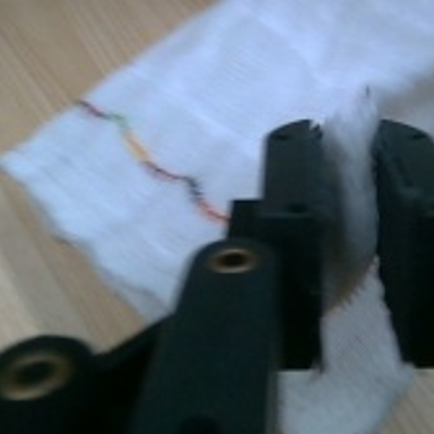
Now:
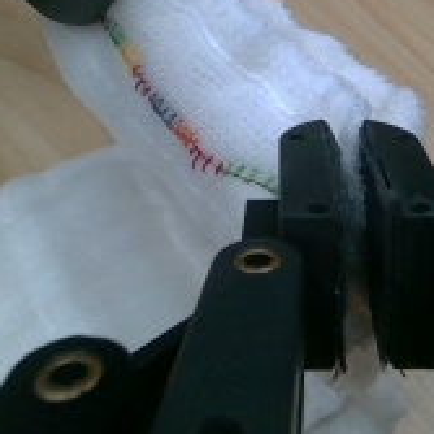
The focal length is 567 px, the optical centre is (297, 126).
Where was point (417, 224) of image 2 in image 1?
on the gripper
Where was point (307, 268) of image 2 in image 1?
on the gripper
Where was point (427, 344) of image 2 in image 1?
on the gripper
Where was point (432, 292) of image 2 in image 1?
on the gripper
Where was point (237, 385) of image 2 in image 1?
on the gripper
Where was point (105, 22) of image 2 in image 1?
out of view
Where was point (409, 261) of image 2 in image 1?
on the gripper
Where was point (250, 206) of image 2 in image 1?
on the gripper
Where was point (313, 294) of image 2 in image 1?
on the gripper
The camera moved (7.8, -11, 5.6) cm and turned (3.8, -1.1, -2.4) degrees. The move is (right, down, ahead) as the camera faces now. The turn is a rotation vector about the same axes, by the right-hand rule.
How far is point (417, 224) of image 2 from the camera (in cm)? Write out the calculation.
In image 1: it moves with the camera, so can't triangulate
Depth by eye ≈ 7.2 cm
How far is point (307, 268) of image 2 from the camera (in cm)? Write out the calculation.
In image 1: it moves with the camera, so can't triangulate
Depth by eye ≈ 7.2 cm
